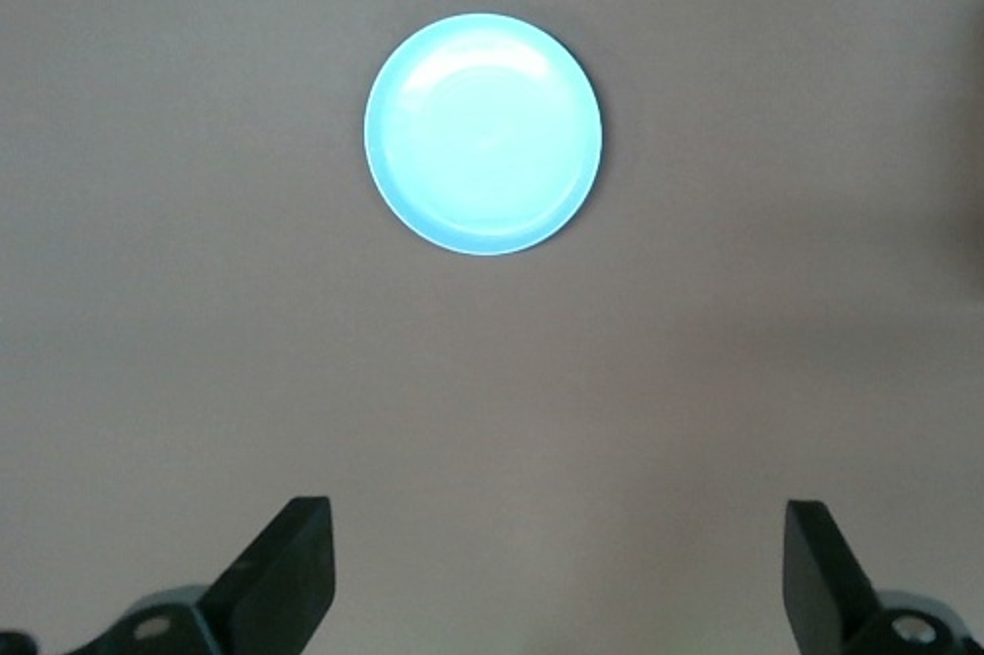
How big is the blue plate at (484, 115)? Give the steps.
Real span ≈ 18.7 cm
Edges: (483, 14), (483, 254)
Span in pixels = 254 - 14 = 240 px
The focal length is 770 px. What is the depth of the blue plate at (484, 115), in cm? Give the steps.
Distance from the camera = focal length × real span / span in pixels = 770 × 18.7 / 240 = 60.0 cm
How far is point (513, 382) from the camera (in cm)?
65.1
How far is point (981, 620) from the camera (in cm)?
67.4
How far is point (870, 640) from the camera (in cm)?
10.5
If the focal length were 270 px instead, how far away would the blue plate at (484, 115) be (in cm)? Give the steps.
Distance from the camera = focal length × real span / span in pixels = 270 × 18.7 / 240 = 21.0 cm
